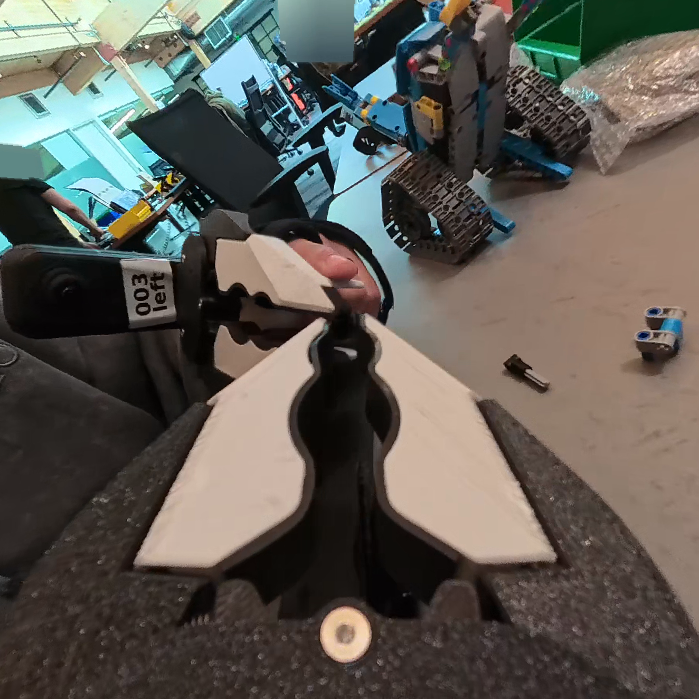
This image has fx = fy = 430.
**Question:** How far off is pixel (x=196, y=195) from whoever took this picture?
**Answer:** 395.1cm

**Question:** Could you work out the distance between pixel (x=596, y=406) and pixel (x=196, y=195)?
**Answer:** 428.6cm

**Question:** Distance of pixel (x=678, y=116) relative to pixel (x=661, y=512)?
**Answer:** 28.7cm

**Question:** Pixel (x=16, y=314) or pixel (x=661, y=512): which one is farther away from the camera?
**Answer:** pixel (x=16, y=314)

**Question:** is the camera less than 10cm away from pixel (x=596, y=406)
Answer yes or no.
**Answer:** no

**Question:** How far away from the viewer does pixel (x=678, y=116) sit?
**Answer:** 30.0cm

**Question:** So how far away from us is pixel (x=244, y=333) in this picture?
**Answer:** 20.2cm

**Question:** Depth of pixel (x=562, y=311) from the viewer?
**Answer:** 25.8cm

